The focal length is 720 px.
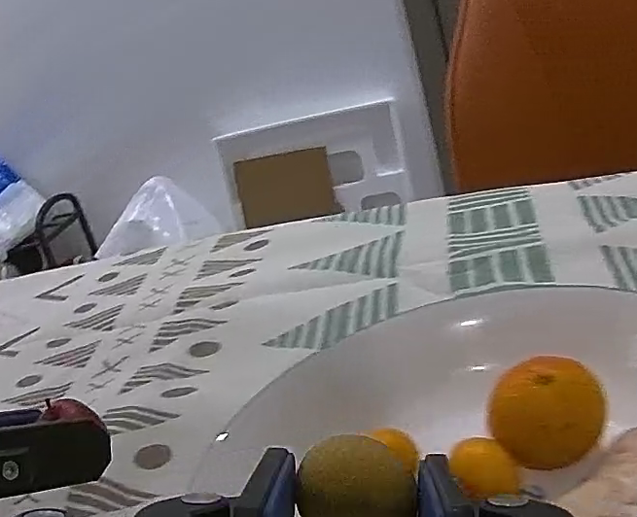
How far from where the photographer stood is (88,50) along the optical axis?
178.1 cm

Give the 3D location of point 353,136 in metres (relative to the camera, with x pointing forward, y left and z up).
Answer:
(1.719, -0.082, 0.292)

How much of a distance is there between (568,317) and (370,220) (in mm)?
246

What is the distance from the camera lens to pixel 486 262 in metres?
0.39

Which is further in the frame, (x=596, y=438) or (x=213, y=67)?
(x=213, y=67)

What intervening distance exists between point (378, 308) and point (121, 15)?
5.194 feet

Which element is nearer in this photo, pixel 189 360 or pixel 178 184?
pixel 189 360

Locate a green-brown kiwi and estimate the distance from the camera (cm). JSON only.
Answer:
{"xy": [356, 491], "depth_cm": 12.4}

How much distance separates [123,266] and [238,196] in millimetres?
1257

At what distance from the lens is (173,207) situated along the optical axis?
172.6cm

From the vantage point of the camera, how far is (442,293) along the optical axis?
37.8 centimetres

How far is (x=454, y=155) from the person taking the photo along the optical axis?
65.2cm

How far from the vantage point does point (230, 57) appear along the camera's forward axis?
172.3cm

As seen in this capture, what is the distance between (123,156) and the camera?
1896mm

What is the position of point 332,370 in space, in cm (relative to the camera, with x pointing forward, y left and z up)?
(28.8, -0.5, -4.5)

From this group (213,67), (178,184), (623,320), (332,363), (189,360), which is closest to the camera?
(623,320)

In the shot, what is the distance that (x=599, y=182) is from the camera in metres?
0.46

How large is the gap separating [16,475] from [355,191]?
1.63 metres
